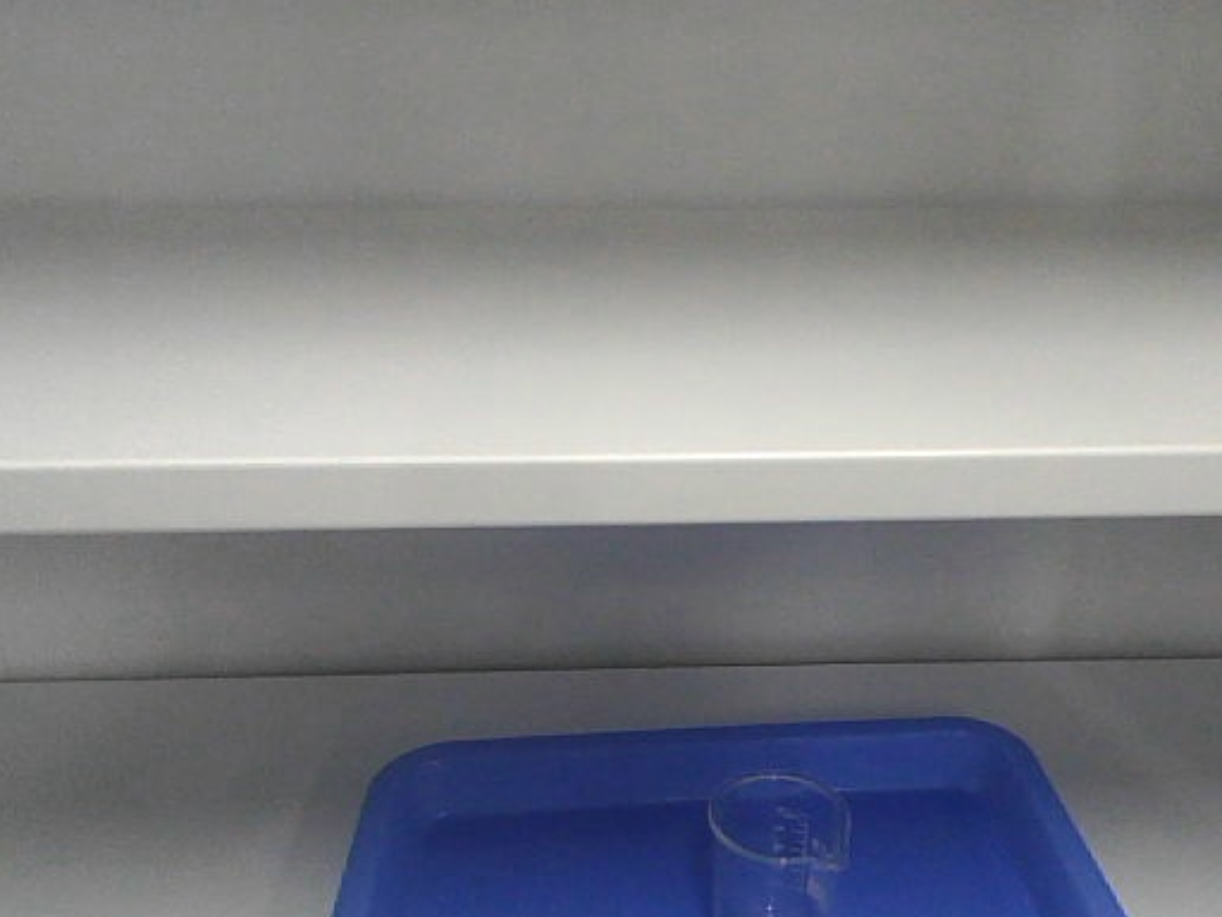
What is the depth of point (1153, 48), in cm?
60.3
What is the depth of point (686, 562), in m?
0.72
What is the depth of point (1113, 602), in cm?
73.9
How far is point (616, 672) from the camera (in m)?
0.73
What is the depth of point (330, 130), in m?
0.60
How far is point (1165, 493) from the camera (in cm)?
30.4
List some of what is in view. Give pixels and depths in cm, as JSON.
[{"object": "clear glass beaker", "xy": [772, 908], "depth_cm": 52.6}]
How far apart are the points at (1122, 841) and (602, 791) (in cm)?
26.2
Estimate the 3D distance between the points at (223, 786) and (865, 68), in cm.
50.4
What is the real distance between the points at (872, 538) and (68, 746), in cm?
47.4
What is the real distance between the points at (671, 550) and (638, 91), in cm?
25.8
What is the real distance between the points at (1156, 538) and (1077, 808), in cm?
19.8
